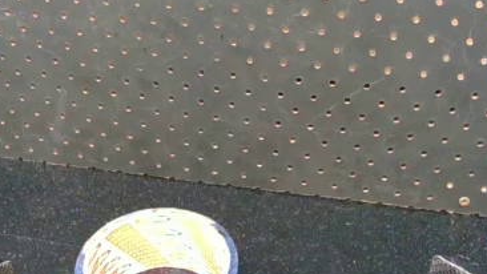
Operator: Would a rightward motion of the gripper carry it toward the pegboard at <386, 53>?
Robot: yes
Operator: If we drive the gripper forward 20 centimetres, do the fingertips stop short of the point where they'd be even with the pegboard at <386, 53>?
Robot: yes
